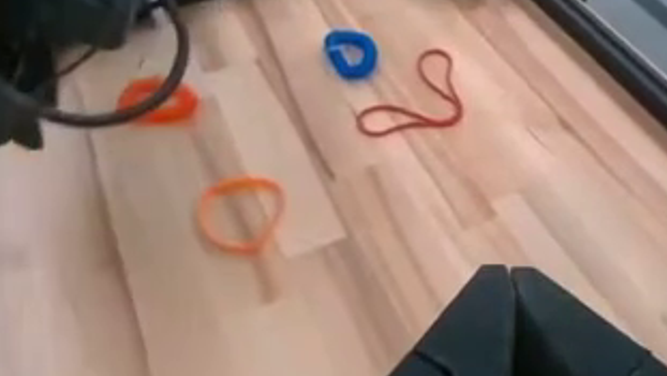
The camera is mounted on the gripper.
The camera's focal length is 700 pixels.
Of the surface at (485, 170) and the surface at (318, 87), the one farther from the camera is the surface at (318, 87).
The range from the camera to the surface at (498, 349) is 74 millimetres.
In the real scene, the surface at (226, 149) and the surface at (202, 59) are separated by 113 millimetres, point to point.
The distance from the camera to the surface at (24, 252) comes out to 483 millimetres.
